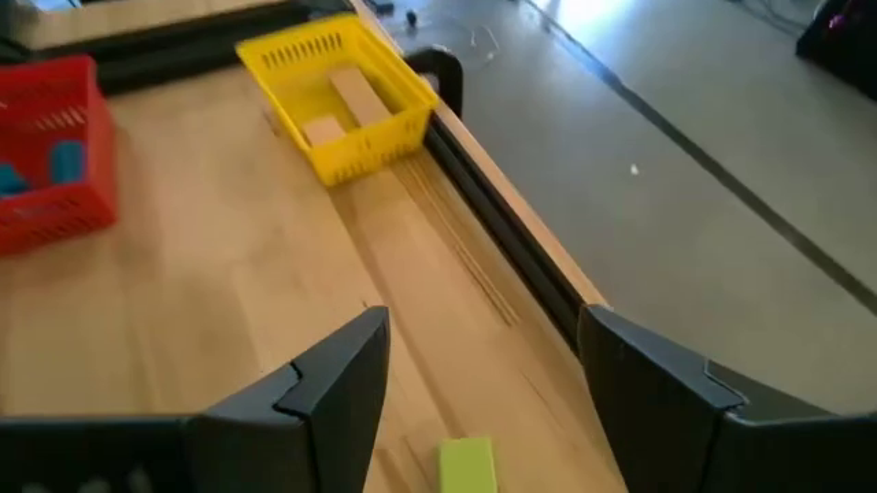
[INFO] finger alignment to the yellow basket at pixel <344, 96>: 10cm left, 4cm up
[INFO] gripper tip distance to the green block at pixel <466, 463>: 16cm
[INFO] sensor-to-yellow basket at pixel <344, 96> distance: 40cm
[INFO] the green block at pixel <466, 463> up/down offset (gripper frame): 14cm down
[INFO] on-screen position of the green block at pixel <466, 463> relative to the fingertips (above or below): below
